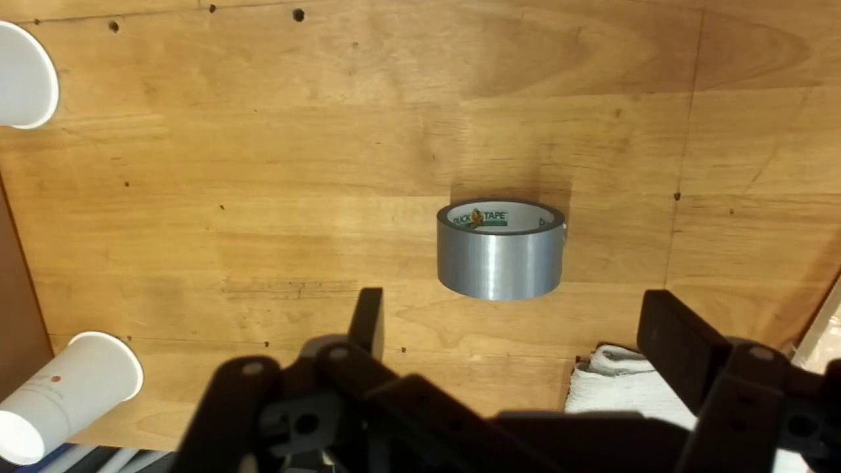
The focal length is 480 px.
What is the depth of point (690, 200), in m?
0.373
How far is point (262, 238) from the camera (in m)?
0.446
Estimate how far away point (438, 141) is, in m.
0.388
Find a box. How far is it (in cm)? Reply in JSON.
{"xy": [16, 309], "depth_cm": 49.0}
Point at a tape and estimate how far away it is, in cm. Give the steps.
Position in the image: (499, 267)
Edge pixels: (437, 250), (562, 250)
Size in pixels = 562 - 437 = 125 px
True size ~ 8.9 cm
Depth = focal length * true size / size in pixels = 480 * 8.9 / 125 = 34.2 cm
